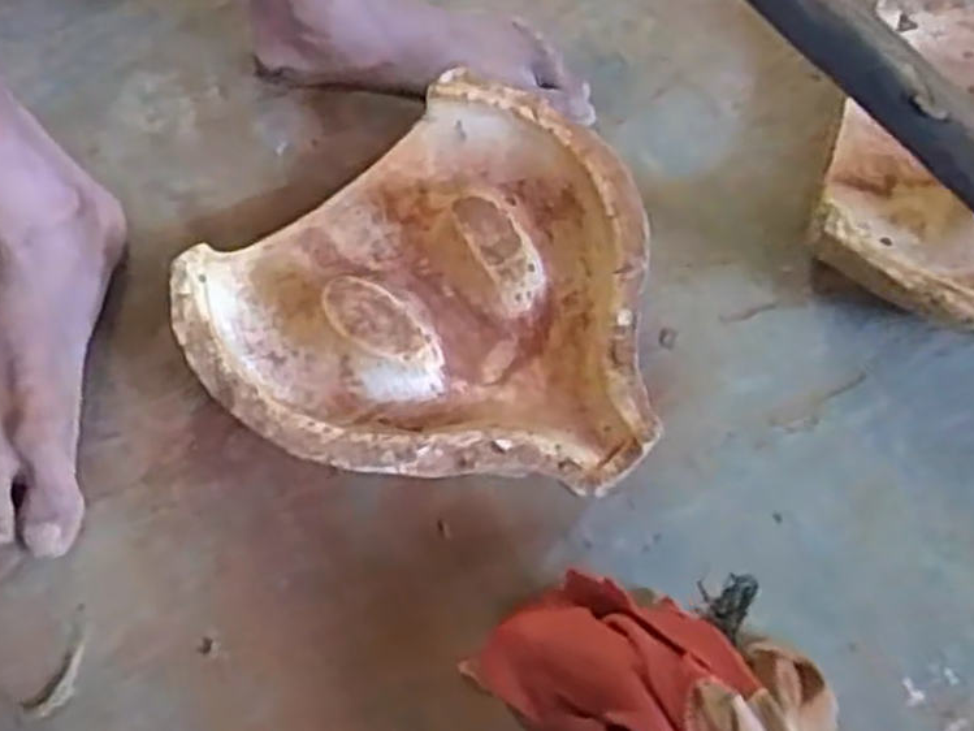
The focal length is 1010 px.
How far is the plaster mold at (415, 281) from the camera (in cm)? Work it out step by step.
Edges: (168, 278), (643, 278)
True size ≈ 29.6 cm
Size in pixels = 643 - 168 = 475 px
Depth = focal length × true size / size in pixels = 1010 × 29.6 / 475 = 62.9 cm
